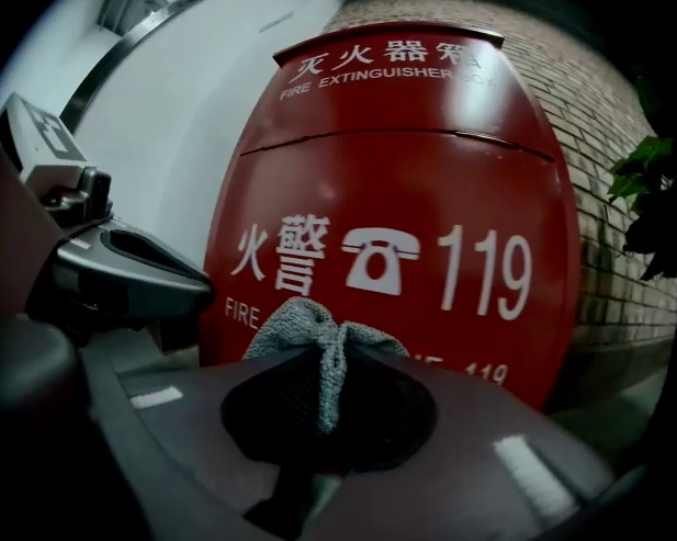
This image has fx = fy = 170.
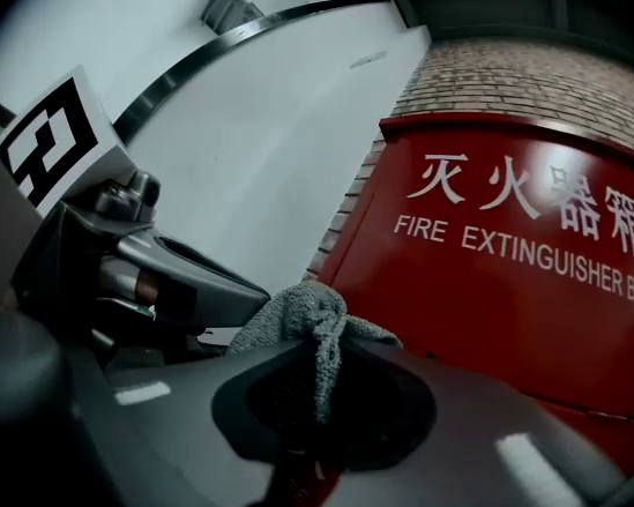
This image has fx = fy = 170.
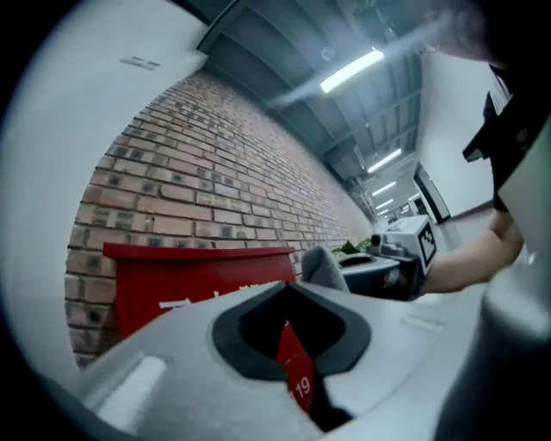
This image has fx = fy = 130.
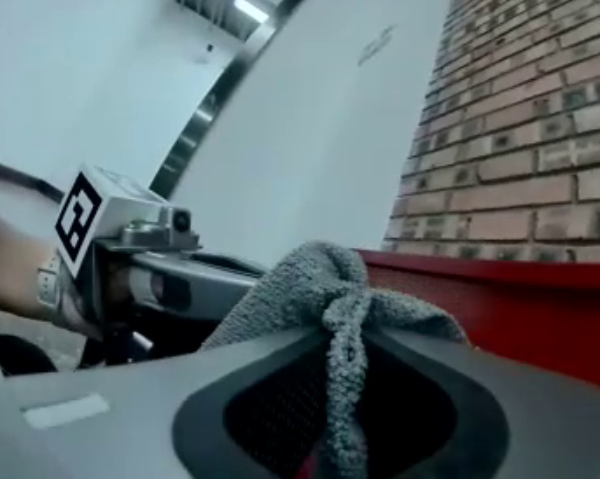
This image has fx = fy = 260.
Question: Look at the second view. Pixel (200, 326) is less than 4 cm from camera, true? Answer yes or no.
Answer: No

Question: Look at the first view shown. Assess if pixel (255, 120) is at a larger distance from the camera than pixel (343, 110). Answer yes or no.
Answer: Yes

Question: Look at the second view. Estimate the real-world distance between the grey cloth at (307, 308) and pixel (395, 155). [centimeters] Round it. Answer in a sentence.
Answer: Measured in 3D, the distance from the grey cloth at (307, 308) to pixel (395, 155) is 18 cm.

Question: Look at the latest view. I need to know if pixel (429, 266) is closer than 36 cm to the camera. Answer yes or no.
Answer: Yes

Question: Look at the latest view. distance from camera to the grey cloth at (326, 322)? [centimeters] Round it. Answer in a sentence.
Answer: The distance from the camera to the grey cloth at (326, 322) is 11 cm.

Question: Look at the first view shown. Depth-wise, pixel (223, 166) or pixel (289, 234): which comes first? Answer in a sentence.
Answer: Weighing pixel (223, 166) against pixel (289, 234) for camera distance, the nearer is pixel (289, 234).

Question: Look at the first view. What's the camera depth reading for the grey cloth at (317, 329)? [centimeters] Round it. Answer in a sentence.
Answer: Relative to the camera, the grey cloth at (317, 329) sits at a depth of 11 cm.

